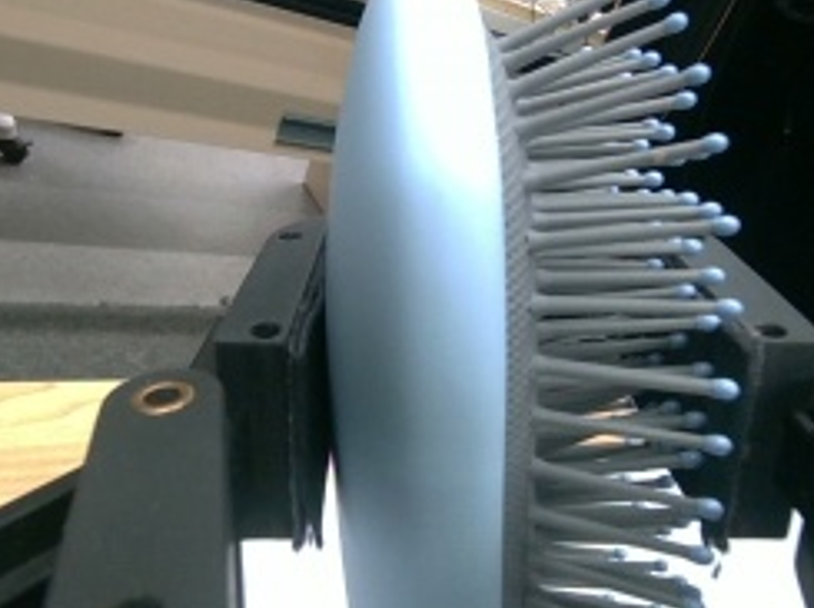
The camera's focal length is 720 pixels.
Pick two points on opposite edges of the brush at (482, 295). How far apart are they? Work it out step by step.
Actual size ≈ 4.6 cm
Edges: (330, 295), (715, 295)
Size in the image = 715 − 330 = 385 px
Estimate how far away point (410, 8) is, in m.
0.08
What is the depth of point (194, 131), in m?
1.34
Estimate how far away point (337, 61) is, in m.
1.35
